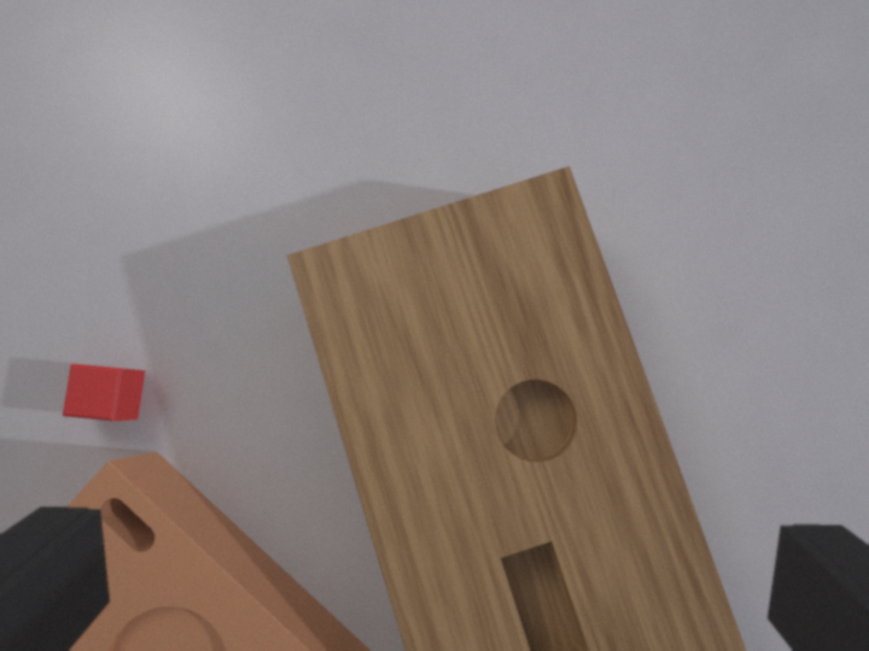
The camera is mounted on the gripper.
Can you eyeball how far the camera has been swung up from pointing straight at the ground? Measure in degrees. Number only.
7
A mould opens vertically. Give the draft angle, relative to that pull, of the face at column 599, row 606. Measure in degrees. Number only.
90
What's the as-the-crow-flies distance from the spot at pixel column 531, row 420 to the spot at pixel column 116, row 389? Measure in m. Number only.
0.180
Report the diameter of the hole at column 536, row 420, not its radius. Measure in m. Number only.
0.032
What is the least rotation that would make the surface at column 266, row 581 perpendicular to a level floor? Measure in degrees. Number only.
0
